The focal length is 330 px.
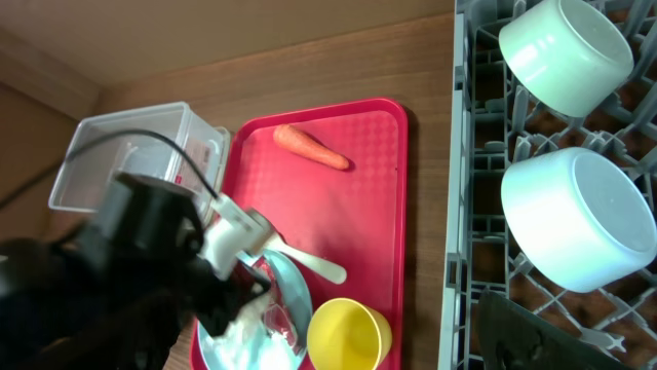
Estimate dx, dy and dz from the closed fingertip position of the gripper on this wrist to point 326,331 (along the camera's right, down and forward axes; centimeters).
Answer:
(0.2, 12.2, 25.9)

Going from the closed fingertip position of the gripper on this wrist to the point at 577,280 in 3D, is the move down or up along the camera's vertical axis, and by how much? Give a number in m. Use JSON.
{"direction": "down", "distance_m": 0.036}

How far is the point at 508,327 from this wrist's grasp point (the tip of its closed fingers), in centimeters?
4.7

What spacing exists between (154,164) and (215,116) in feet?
0.53

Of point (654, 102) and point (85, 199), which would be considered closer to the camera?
point (654, 102)

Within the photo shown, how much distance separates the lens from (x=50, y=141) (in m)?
0.81

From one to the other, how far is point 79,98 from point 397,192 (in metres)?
0.88

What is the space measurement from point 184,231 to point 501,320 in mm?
268

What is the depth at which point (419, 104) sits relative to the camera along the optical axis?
0.45 m

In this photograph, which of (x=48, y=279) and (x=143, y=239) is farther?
(x=143, y=239)

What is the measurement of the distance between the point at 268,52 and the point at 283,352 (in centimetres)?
50.7

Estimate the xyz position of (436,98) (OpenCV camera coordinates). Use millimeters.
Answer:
(150, -115, 445)

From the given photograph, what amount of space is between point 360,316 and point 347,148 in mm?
225

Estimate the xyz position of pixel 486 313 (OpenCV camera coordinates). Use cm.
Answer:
(4.4, 3.5, 9.0)

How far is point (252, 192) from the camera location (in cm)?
53.1

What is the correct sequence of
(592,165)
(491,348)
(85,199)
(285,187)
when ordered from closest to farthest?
(491,348) → (592,165) → (285,187) → (85,199)

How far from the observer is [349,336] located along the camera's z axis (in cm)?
38.2

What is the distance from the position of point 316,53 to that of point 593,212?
1.524 ft

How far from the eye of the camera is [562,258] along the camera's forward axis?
238 mm

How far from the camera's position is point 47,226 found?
0.79 m

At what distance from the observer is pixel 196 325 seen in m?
0.48

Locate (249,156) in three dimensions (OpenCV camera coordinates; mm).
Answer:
(-126, -46, 558)

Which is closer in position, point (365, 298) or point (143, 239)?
point (143, 239)

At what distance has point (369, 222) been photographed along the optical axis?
0.43 metres

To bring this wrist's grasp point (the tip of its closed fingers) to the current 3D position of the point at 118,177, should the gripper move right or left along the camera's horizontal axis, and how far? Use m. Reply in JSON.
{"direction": "left", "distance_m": 0.168}

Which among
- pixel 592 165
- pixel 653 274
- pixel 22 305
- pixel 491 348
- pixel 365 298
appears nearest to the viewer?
pixel 491 348

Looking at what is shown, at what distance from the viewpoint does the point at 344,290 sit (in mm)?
413
